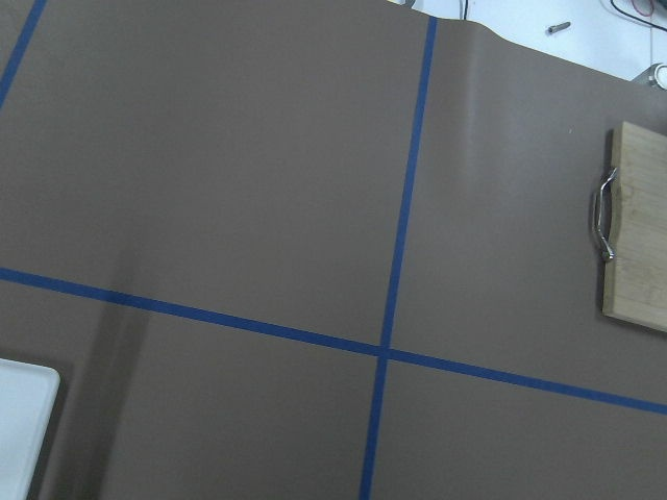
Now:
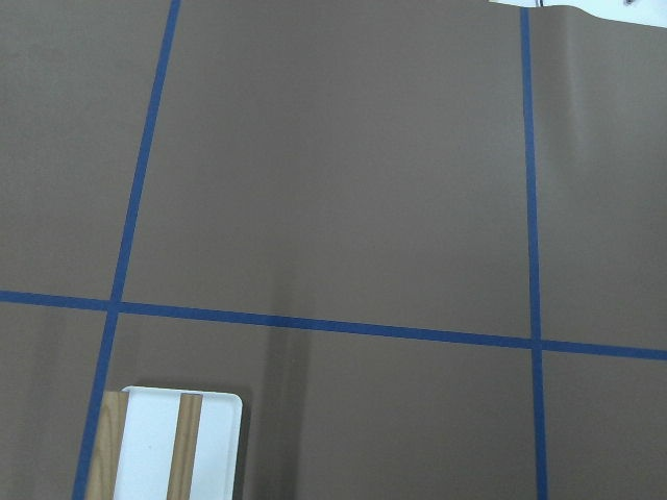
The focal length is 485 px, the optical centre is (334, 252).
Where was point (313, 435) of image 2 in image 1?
[132, 421]
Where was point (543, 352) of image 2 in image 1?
[389, 361]
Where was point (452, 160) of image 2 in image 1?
[332, 158]
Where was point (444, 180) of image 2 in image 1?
[320, 177]
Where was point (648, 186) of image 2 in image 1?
[523, 211]
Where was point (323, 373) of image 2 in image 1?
[155, 357]
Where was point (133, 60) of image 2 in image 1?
[8, 3]
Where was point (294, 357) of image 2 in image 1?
[127, 338]
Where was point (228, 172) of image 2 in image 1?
[90, 135]
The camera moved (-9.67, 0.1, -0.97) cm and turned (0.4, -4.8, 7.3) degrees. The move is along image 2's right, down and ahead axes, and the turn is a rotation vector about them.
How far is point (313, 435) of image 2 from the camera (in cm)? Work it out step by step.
Match in image 1: (132, 421)
Lens distortion: small
Without the rotation = (132, 421) rotated by (-0.4, 4.8, -7.3) degrees = (200, 441)
Disparity in x = 200 - 313 = -113 px
Pixels from centre = 200 - 334 = -134 px
Depth = (focal length * move right - pixels from centre * move ahead) / disparity = (485 * (-9.67) - (-134) * (-0.97)) / (-113) = (-4689.95 - 129.98) / (-113) = -4819.93 / (-113) = 42.7 cm
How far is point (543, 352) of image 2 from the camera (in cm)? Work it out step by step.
Match in image 1: (389, 361)
Lens distortion: small
Without the rotation = (389, 361) rotated by (-0.4, 4.8, -7.3) degrees = (445, 356)
Disparity in x = 445 - 543 = -98 px
Pixels from centre = 445 - 334 = 111 px
Depth = (focal length * move right - pixels from centre * move ahead) / disparity = (485 * (-9.67) - 111 * (-0.97)) / (-98) = (-4689.95 - (-107.67)) / (-98) = -4582.28 / (-98) = 46.8 cm
